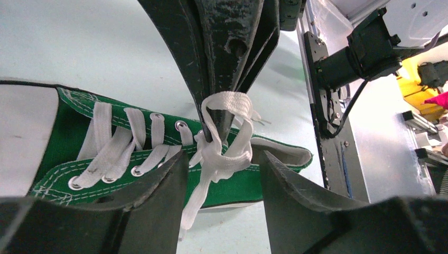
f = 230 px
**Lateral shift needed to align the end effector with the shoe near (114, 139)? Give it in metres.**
Just about 0.07 metres left.

